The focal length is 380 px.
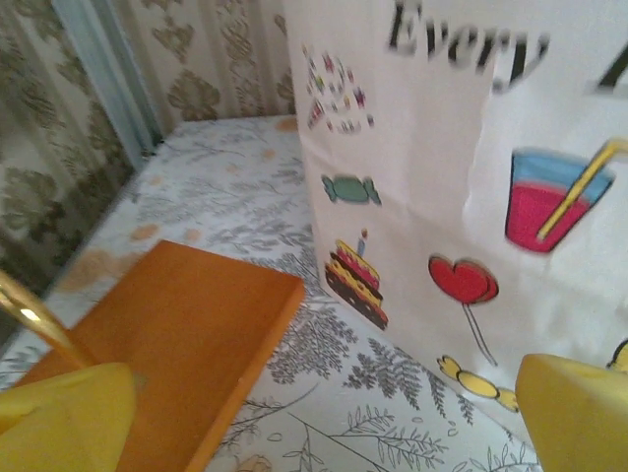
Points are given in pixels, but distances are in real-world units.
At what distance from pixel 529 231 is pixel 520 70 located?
0.045 metres

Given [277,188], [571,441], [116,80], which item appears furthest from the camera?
[116,80]

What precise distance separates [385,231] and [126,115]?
43.2cm

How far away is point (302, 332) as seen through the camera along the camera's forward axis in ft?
0.772

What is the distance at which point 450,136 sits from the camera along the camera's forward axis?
11.1cm

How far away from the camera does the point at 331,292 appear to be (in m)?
0.246

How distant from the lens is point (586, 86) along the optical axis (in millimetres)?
79

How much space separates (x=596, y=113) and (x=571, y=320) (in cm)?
6.4

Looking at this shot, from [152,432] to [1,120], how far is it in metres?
0.305

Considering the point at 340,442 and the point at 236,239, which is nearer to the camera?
the point at 340,442

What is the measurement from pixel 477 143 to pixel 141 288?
0.231m

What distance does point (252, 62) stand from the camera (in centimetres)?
45.0

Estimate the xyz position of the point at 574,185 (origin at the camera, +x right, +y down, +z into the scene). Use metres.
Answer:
(0.064, -0.012, 0.092)

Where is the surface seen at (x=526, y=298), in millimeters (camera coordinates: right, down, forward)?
(69, 20, 123)

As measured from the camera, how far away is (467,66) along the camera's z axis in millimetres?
95

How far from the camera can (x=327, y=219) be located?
0.656ft

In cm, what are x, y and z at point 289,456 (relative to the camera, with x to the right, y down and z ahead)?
(-1.2, 10.7, 18.4)

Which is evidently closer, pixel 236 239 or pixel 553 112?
pixel 553 112

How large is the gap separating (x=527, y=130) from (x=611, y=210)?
27 millimetres

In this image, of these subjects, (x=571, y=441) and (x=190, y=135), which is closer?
(x=571, y=441)

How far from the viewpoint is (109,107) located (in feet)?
1.499

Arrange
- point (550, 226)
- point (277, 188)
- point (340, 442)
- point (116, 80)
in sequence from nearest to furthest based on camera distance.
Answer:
point (550, 226), point (340, 442), point (277, 188), point (116, 80)

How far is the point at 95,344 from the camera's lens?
227 mm
